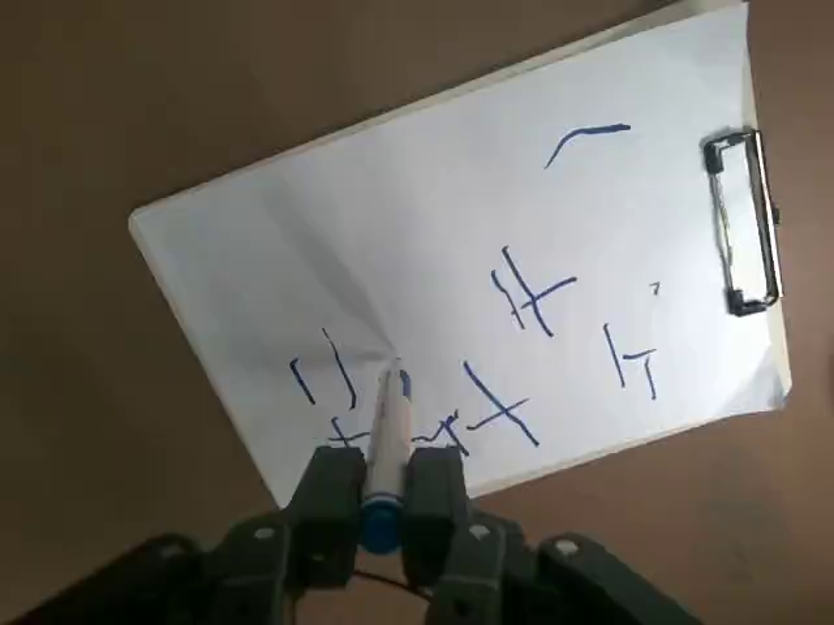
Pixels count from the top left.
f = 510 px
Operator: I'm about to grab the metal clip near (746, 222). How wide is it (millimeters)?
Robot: 32mm
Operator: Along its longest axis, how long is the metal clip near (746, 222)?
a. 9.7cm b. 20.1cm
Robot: a
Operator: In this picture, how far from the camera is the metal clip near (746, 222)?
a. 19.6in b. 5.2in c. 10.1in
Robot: c
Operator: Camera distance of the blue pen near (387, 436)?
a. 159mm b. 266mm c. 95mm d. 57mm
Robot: a
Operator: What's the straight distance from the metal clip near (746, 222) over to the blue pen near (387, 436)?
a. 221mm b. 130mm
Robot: a
